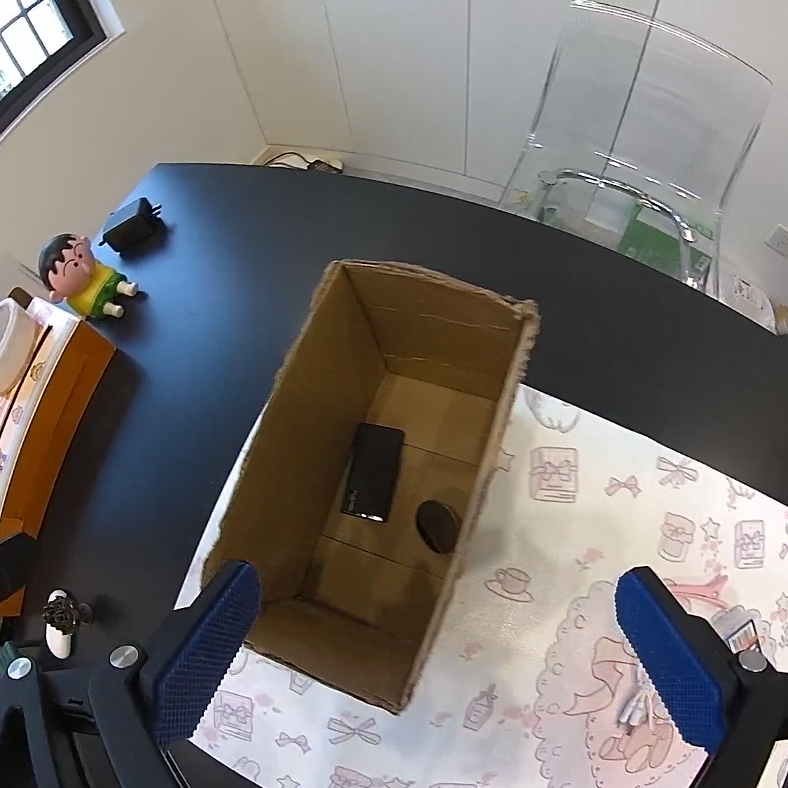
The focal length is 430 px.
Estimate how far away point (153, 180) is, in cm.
43.6
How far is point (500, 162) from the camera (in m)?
1.101
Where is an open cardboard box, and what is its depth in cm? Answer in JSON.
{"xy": [323, 393], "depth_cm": 23.6}
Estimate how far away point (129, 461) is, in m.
0.324
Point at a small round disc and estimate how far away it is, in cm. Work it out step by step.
Location: (439, 526)
Edge pixels: (431, 550), (442, 502)
Apparent size = sqrt((442 - 431)^2 + (550 - 502)^2) = 49 px
Actual size ≈ 3.4 cm
Distance = focal length * actual size / apparent size = 430 * 3.4 / 49 = 29.8 cm
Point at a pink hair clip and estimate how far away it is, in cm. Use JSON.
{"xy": [702, 585], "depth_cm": 28.0}
